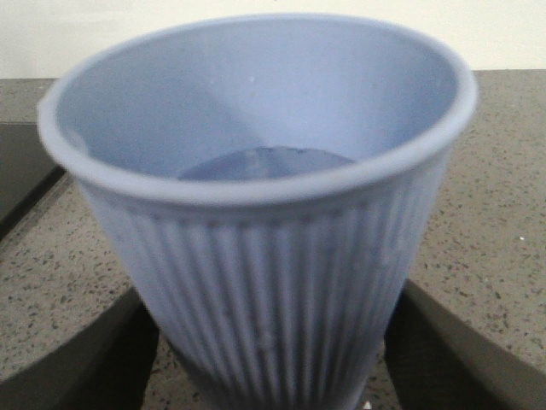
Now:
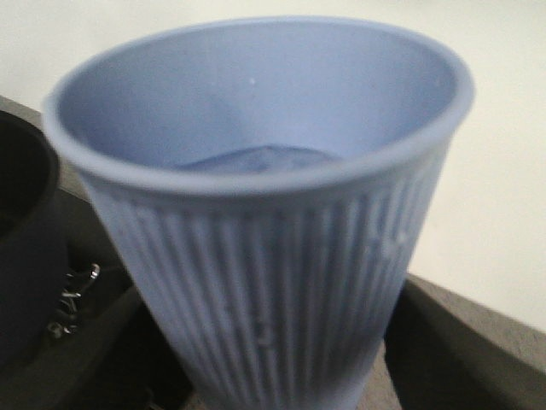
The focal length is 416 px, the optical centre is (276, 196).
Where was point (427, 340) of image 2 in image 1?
on the gripper
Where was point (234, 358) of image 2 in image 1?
moved
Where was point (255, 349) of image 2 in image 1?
moved
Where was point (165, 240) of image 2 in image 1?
moved
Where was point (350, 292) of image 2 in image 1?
on the gripper
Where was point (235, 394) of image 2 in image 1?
moved
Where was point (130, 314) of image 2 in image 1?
on the gripper
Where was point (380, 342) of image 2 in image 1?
on the gripper
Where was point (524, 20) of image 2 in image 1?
out of view
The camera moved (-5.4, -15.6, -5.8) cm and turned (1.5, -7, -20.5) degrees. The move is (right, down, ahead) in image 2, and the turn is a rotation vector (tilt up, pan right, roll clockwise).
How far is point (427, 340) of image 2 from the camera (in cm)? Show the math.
In image 1: it moves with the camera, so can't triangulate
Depth: about 8.2 cm
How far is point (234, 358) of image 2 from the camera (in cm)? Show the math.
In image 1: it moved, so can't triangulate
Depth: about 8.4 cm
